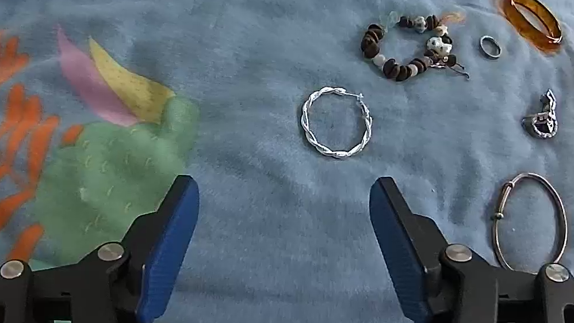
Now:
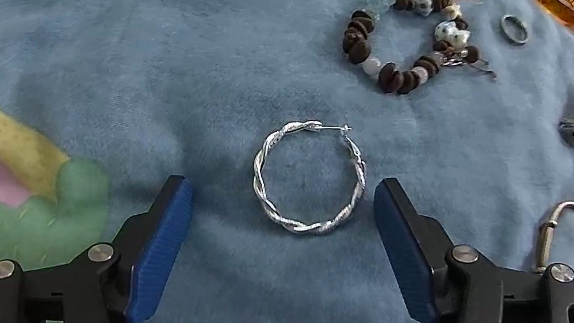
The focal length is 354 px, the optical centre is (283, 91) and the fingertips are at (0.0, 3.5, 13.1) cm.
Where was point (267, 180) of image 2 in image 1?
[309, 119]
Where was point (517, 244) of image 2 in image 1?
[478, 192]
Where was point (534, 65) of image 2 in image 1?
[502, 73]
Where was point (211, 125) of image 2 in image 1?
[275, 83]
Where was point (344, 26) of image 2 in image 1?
[362, 33]
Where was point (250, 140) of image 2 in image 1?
[300, 94]
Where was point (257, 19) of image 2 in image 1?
[305, 23]
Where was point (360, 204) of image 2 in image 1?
[367, 145]
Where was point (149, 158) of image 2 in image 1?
[232, 100]
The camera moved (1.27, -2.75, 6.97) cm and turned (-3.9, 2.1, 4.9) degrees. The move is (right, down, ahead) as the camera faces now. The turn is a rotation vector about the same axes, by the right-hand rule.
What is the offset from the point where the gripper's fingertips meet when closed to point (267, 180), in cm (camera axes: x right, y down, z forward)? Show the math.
Same point in image 1: (309, 119)
Lens distortion: small
Corrected for the turn = (309, 119) rotated by (3.9, -2.1, -4.9) degrees = (297, 93)
Parallax in y = 93 - 180 = -87 px
Pixels from centre = 93 - 91 = 2 px
Depth = (focal length · move down - pixels from centre · move ahead) / parallax = (354 · (-2.75) - 2 · 6.97) / (-87) = (-973.5 - 13.94) / (-87) = -987.44 / (-87) = 11.3 cm
Right of the camera = (x - centre x) · depth / focal length = (267 - 283) · 11.3 / 354 = -0.5 cm
Down from the camera = (y - centre y) · depth / focal length = (180 - 91) · 11.3 / 354 = 2.8 cm
From the fingertips = (right, down, depth) - fingertips = (-0.5, 2.8, 11.3) - (0.0, 3.5, 13.1) = (-0.5, -0.7, -1.8) cm
Between the fingers? yes
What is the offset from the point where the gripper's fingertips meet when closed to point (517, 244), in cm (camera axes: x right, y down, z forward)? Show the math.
Same point in image 1: (478, 192)
Lens distortion: too large to triangulate
Depth ≈ 11.4 cm
Right of the camera ≈ 9.8 cm
Down from the camera ≈ 6.4 cm
From the fingertips = (right, down, depth) - fingertips = (9.8, 6.4, 11.4) - (0.0, 3.5, 13.1) = (9.8, 2.9, -1.7) cm
Between the fingers? no
